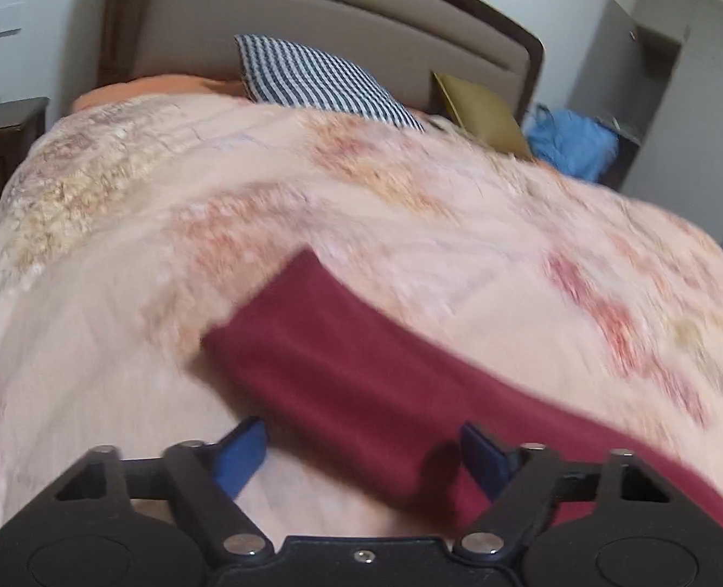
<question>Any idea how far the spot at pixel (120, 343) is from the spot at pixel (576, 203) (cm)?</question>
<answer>88.2 centimetres</answer>
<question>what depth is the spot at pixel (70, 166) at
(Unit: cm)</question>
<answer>30.0 centimetres</answer>
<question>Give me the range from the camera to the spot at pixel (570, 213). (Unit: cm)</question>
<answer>66.8 centimetres</answer>
